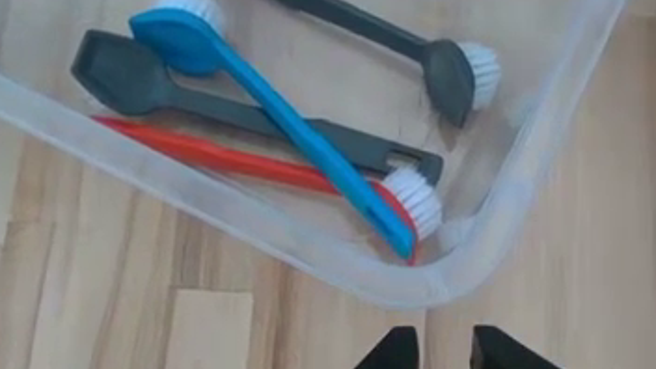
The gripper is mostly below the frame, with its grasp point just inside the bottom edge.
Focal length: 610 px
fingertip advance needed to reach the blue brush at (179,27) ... 0.237 m
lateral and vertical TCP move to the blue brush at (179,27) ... 0.122 m left, 0.060 m up
